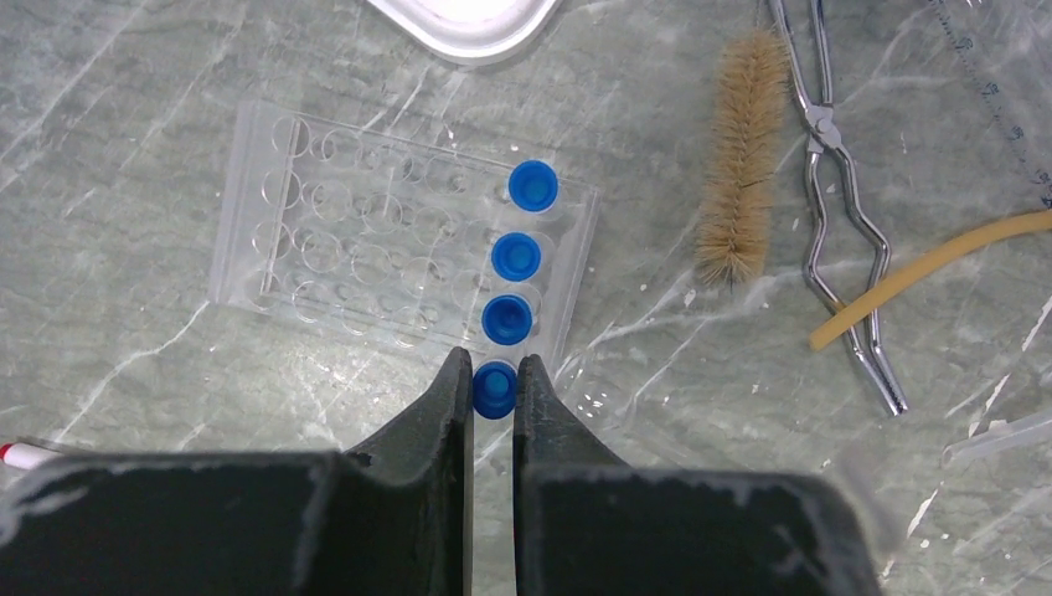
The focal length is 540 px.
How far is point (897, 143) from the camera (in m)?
0.214
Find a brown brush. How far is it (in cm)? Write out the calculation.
Position in the image: (751, 92)
Edges: (712, 152), (775, 160)
Size in the image = sqrt((775 - 712)^2 + (160 - 152)^2) = 64 px
Real size: about 2.2 cm
Distance = focal length * real size / size in the image = 540 * 2.2 / 64 = 18.6 cm
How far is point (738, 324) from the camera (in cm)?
22.6
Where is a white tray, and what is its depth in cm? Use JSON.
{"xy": [473, 31], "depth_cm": 20.4}
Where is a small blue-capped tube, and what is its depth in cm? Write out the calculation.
Position in the image: (531, 180)
Edges: (533, 160), (533, 211)
Size in the image = 211 - 160 = 51 px
Real size: about 1.4 cm
Distance = focal length * real size / size in the image = 540 * 1.4 / 51 = 14.8 cm
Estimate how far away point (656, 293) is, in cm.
22.6
